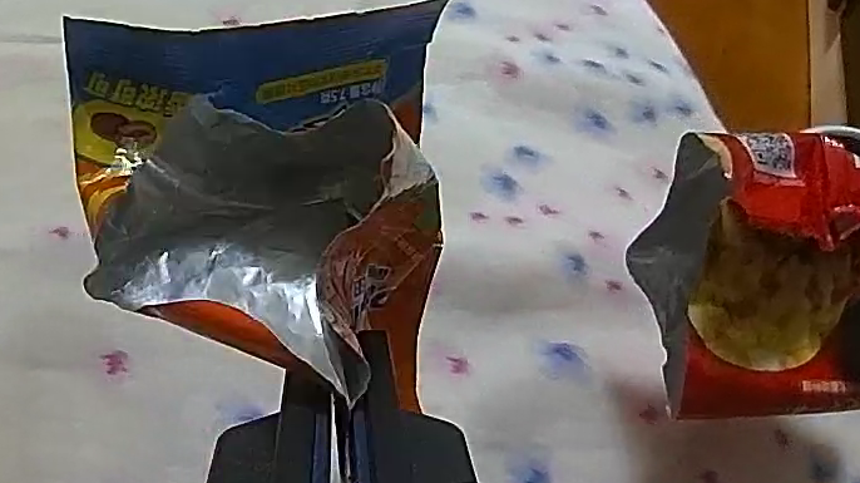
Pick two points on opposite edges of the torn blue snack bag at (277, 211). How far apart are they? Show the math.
Actual span ≈ 5.5 cm
Edges: (88, 222), (438, 203)
Span in pixels = √((438 - 88)² + (222 - 203)²) = 351 px
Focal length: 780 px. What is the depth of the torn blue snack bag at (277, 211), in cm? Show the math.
Distance from the camera = focal length × actual span / span in pixels = 780 × 5.5 / 351 = 12.2 cm
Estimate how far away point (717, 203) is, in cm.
14.9
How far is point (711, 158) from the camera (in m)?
0.152
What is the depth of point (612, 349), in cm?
20.3
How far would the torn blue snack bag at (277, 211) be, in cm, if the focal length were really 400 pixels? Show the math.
Distance from the camera = focal length × actual span / span in pixels = 400 × 5.5 / 351 = 6.3 cm
